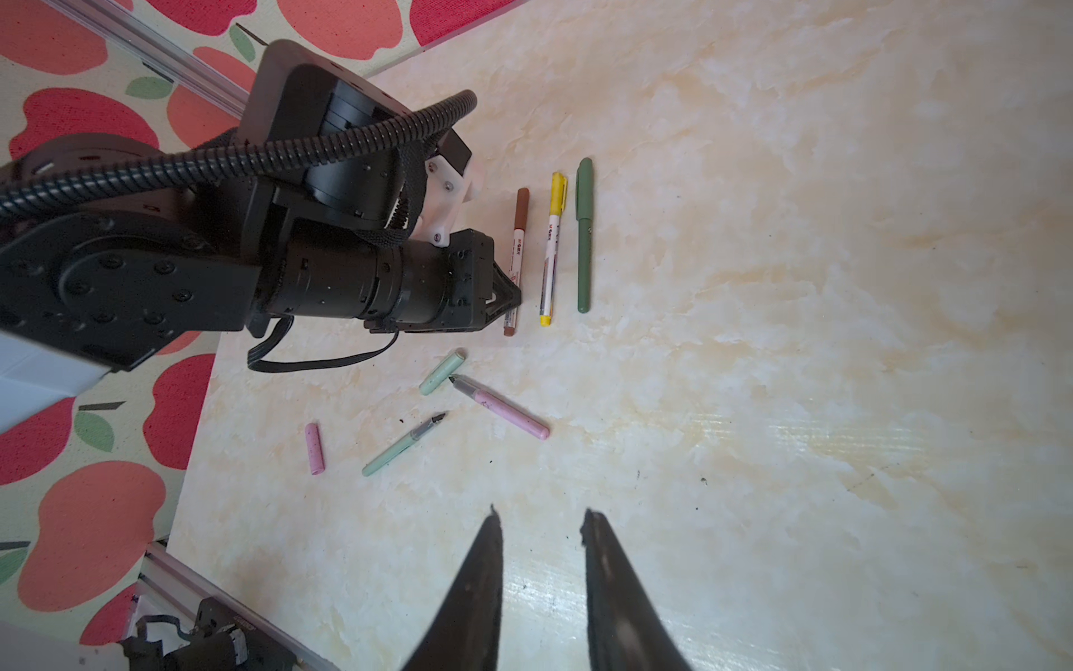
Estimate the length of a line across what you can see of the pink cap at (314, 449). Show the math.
Physical size ≈ 5.8 cm
Opposite edges: (310, 423), (318, 473)
Size in the image = √((318 - 310)² + (473 - 423)²) = 51 px
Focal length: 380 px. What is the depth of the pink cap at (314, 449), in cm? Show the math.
Distance from the camera = focal length · physical size / size in the image = 380 · 5.8 / 51 = 43.2 cm
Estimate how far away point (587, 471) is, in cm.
30.1
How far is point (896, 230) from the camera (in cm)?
24.1
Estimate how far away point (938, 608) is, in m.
0.199
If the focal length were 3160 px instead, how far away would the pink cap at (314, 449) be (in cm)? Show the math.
Distance from the camera = focal length · physical size / size in the image = 3160 · 5.8 / 51 = 359.4 cm
